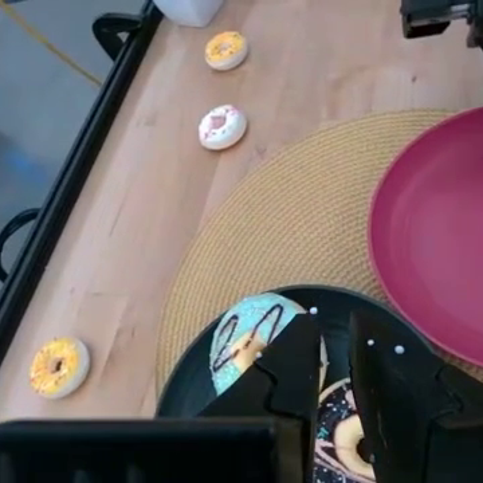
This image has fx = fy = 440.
Prompt: Looking at the yellow donut seen at <62, 357>, how wide is it? Answer in millimeters. A rough figure will do.
Response: 50 millimeters.

Prompt: How much distance lies between the yellow donut seen at <62, 357> and the black plate seen at <187, 393>, point to point? Answer in millimeters. A rough figure will do.
Response: 125 millimeters.

Prompt: Please compare the black plate and the yellow donut seen at <62, 357> and say which is nearer to the camera.
Response: The black plate.

